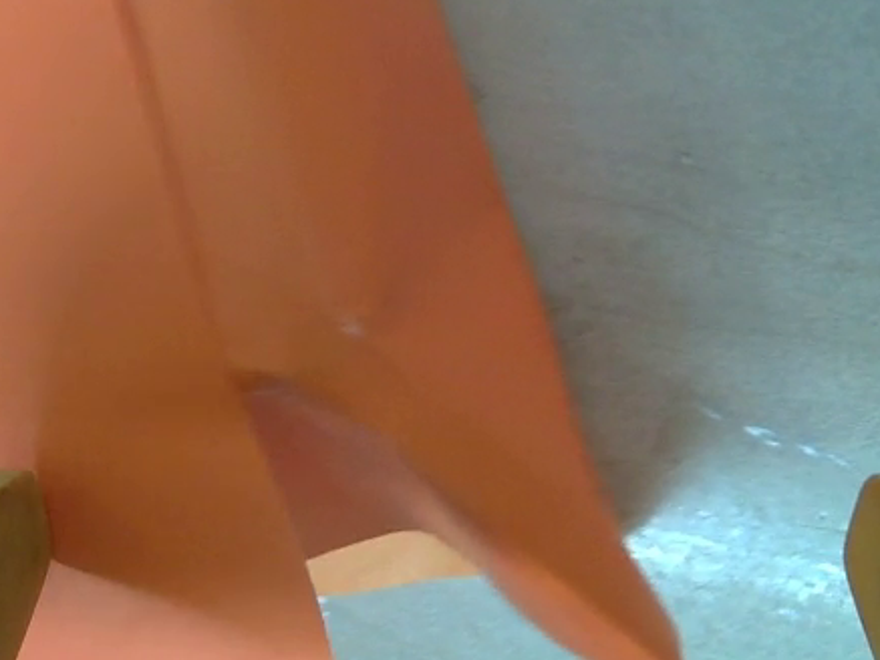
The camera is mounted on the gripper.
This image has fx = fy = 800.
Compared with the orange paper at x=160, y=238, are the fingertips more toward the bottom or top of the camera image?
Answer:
Bottom
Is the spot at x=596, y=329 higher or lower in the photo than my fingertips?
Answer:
Higher
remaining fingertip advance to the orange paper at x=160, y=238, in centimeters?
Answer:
1.3 cm
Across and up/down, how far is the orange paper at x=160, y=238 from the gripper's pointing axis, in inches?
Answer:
Left: 1.3 in / up: 1.2 in
